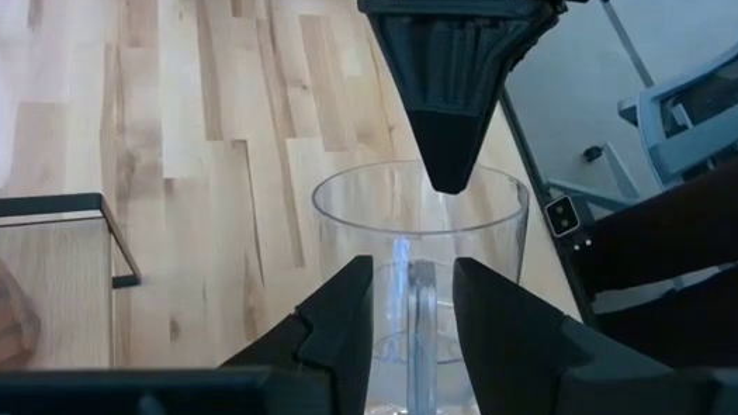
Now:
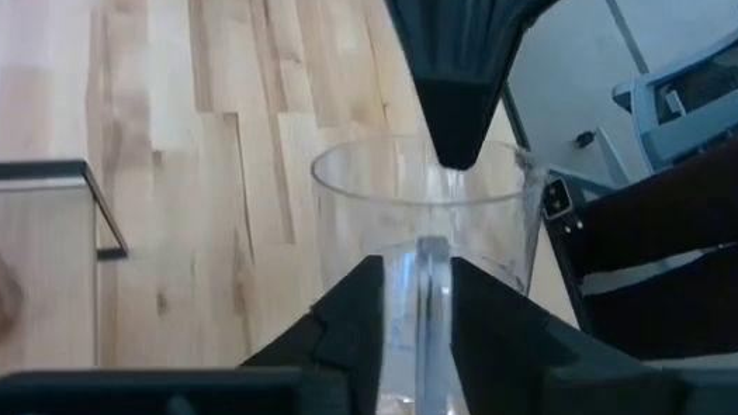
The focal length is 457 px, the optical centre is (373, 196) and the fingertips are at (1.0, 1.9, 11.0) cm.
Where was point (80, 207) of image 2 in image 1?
[96, 238]
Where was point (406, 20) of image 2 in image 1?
[398, 59]
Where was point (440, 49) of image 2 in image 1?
[430, 85]
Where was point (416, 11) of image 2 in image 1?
[407, 52]
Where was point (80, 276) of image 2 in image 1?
[96, 305]
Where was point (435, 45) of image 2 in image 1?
[425, 81]
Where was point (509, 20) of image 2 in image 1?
[491, 59]
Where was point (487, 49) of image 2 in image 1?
[472, 85]
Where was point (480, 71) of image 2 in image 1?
[467, 104]
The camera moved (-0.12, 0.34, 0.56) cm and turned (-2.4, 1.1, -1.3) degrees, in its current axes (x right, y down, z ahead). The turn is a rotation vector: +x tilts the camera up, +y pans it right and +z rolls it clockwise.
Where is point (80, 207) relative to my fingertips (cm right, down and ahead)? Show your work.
Match in image 1: (96, 238)
Lens distortion: small
With the camera's turn undone = (96, 238) rotated by (2.4, -1.1, 1.3) degrees = (84, 213)
Shift in y = 213 - 207 = 6 px, too small to triangulate
Estimated depth: about 27.8 cm
Right of the camera: about -18.0 cm
Down from the camera: about 0.7 cm
From the fingertips = (right, down, depth) - fingertips = (-18.0, 0.7, 27.8) - (1.0, 1.9, 11.0) = (-19.0, -1.2, 16.8) cm
Between the fingers? no
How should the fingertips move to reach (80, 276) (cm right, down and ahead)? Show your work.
Match in image 1: (96, 305)
Lens distortion: small
With the camera's turn undone = (96, 305) rotated by (2.4, -1.1, 1.3) degrees = (84, 280)
Shift in x = 84 - 80 = 4 px, too small to triangulate
Estimated depth: about 26.4 cm
Right of the camera: about -17.1 cm
Down from the camera: about 4.7 cm
From the fingertips = (right, down, depth) - fingertips = (-17.1, 4.7, 26.4) - (1.0, 1.9, 11.0) = (-18.1, 2.8, 15.4) cm
Between the fingers? no
